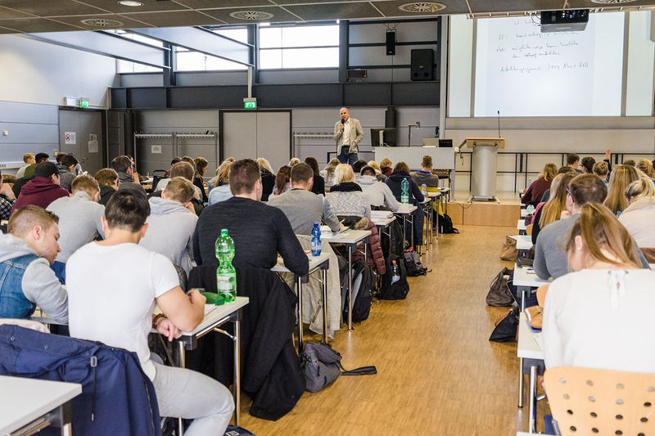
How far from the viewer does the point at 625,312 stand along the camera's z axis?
6.68 feet

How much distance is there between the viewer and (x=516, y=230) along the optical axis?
11977 millimetres

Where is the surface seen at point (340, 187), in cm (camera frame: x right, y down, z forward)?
(13, -30, 663)

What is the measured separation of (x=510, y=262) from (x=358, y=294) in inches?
144

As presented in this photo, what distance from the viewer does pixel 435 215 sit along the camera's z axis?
11383 mm

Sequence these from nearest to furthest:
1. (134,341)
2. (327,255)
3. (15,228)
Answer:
(134,341), (15,228), (327,255)

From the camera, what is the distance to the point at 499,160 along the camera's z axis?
50.0 ft

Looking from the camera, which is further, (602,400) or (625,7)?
(625,7)

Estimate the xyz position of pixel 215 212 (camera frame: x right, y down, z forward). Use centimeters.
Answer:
(-65, -3, 389)

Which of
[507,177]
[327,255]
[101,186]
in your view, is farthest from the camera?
[507,177]

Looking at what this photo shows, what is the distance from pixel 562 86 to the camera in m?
14.0

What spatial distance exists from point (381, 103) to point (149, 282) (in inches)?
548

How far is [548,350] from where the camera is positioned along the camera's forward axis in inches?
86.9

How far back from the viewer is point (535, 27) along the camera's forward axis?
45.1ft

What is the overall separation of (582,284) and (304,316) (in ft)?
10.9

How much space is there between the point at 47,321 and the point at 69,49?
574 inches

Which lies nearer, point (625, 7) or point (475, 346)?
point (475, 346)

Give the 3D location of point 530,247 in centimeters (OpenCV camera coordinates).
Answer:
(151, 22, 494)

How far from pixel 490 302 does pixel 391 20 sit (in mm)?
11225

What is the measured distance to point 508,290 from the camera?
649cm

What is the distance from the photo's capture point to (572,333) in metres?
2.12

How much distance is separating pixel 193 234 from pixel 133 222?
4.84 ft

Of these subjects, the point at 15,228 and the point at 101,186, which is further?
the point at 101,186
